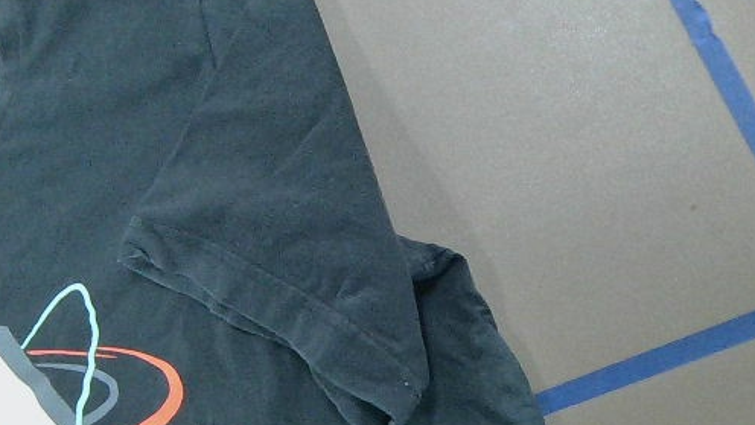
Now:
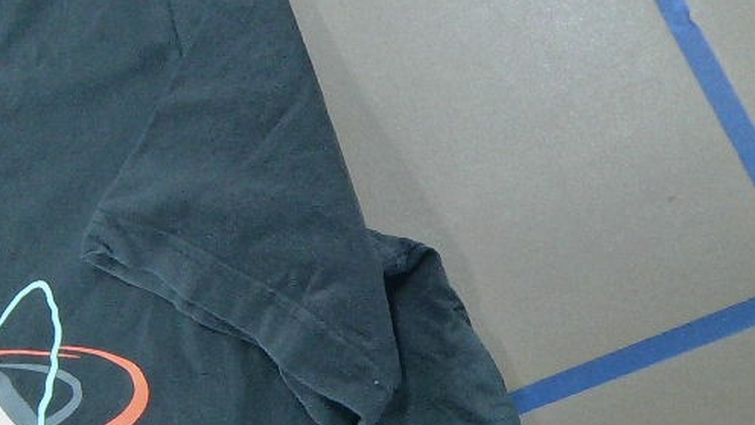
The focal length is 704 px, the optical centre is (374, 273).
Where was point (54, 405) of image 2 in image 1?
[91, 404]
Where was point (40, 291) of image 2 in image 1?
[77, 293]
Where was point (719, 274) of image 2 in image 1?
[740, 281]
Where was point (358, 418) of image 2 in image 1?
[388, 418]
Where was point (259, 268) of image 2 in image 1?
[292, 273]
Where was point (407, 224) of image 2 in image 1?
[434, 230]
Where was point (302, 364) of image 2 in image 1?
[333, 366]
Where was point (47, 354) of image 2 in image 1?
[85, 354]
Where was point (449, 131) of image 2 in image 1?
[476, 140]
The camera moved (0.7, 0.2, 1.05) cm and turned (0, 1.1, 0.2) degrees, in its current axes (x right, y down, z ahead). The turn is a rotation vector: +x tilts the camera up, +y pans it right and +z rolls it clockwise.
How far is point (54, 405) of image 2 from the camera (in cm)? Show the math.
In image 1: (91, 404)
Lens distortion: small
Without the rotation = (91, 404) rotated by (0, -1.1, -0.2) degrees = (76, 406)
Parallax in x = 76 - 54 = 22 px
Pixels from centre = 76 - 374 = -298 px
Depth = (focal length * move right - pixels from centre * move ahead) / parallax = (704 * 0.7 - (-298) * 1.05) / 22 = (492.8 - (-312.9)) / 22 = 805.7 / 22 = 36.6 cm
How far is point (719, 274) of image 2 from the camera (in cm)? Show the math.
In image 1: (740, 281)
Lens distortion: small
Without the rotation = (740, 281) rotated by (0, -1.1, -0.2) degrees = (723, 280)
Parallax in y = 280 - 274 = 6 px, too small to triangulate
Depth: about 27.0 cm
